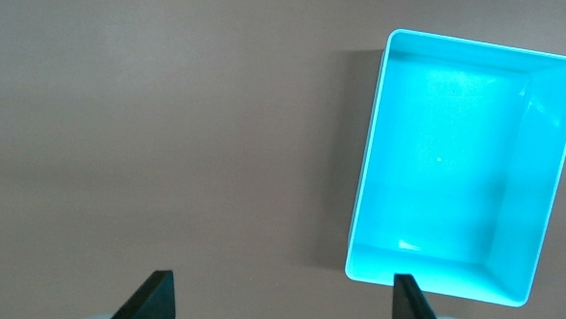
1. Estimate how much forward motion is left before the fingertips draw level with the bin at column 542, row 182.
Depth-wise, along the approach, the bin at column 542, row 182 lies in front of the fingers by 319 mm.
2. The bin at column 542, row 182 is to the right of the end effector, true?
Yes
